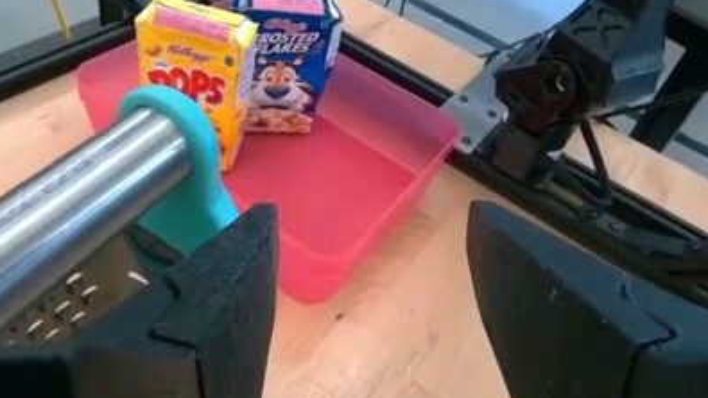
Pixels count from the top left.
Can you tell how far the pink tray located at (384, 180) is from the camera?

Roughly 49 centimetres

Could you tell me how far to the left or right the steel grater located at (6, 223) is from the fingers?

Left 8 centimetres

how far left-right is the pink tray located at (384, 180) relative to the hand

Right 5 centimetres

